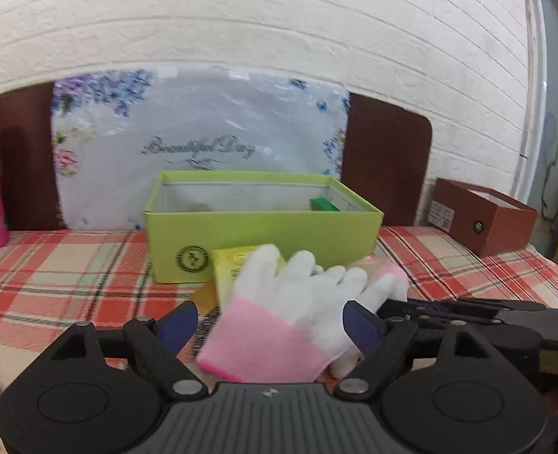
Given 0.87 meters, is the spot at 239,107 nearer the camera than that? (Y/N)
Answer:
Y
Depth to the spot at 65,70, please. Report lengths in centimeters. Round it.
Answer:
Approximately 30 centimeters
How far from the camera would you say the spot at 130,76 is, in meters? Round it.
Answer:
Approximately 0.33 meters
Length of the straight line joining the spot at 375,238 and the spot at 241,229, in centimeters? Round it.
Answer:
Approximately 17 centimeters
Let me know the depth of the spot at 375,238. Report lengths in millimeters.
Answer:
Approximately 348 millimeters
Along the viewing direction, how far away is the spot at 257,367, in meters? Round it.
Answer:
Approximately 0.16 meters
